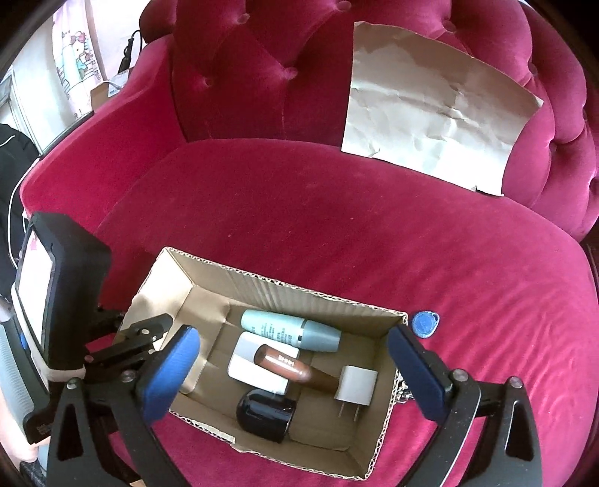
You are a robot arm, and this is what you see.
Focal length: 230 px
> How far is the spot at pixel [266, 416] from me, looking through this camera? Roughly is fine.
14 cm.
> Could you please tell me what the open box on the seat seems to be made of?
The open box seems to be made of cardboard.
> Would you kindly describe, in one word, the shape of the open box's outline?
Rectangular
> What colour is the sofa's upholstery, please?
The sofa's upholstery is a deep pinkish red.
